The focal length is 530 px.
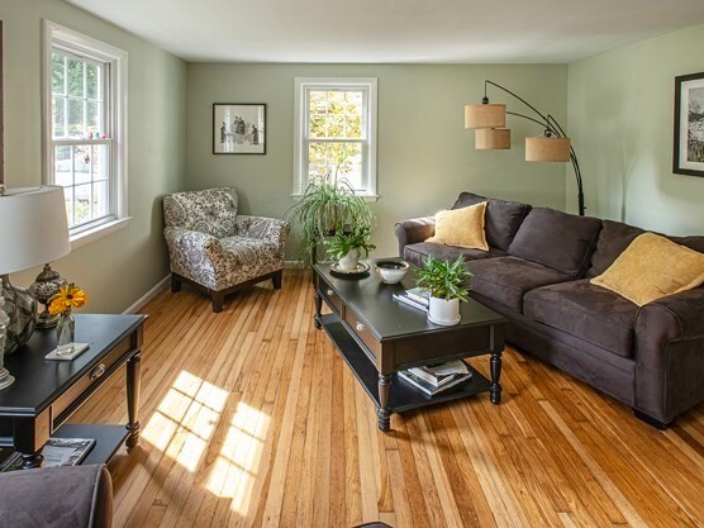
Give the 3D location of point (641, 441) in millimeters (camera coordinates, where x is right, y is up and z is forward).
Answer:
(1374, -842, 2541)

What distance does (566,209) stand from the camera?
233 inches

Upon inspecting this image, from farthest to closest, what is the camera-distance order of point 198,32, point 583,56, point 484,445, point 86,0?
point 583,56
point 198,32
point 86,0
point 484,445

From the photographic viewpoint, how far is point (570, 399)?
9.77 ft

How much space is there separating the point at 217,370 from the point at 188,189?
301cm

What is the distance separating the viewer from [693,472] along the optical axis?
229cm

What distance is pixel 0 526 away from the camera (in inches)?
42.2

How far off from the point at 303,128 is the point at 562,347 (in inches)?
146

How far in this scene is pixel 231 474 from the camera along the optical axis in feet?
7.37

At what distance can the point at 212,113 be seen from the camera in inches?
224

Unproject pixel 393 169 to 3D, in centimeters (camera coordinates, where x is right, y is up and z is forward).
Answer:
(45, 104, 579)

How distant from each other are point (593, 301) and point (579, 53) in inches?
120

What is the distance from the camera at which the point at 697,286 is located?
9.38 ft

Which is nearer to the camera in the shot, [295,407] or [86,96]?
[295,407]

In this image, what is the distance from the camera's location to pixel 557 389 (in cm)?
311

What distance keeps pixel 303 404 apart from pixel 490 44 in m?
3.43

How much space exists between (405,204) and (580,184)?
177 cm

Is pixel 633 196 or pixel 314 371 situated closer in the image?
pixel 314 371

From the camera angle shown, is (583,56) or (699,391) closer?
(699,391)

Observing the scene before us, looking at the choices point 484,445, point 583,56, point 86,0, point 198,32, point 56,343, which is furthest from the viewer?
point 583,56

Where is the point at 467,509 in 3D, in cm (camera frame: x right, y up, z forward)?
(44, -94, 204)

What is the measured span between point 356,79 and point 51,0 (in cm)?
319

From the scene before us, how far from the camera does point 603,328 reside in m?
2.84
